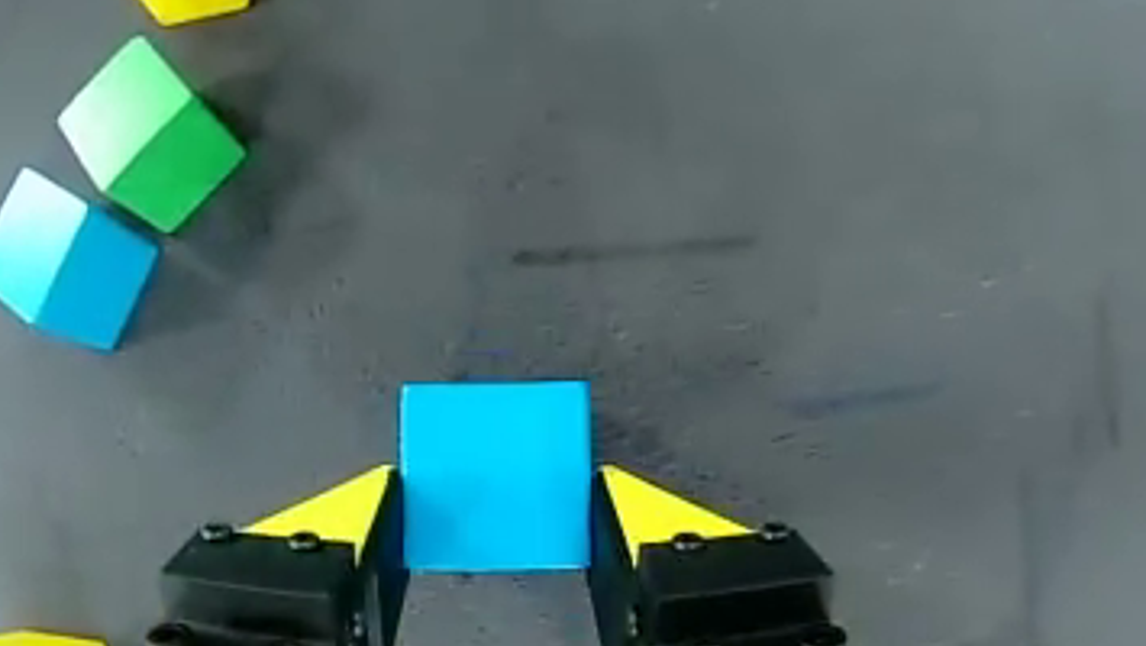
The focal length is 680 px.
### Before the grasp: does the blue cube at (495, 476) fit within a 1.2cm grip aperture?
No

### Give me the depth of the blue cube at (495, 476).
Around 10.1cm

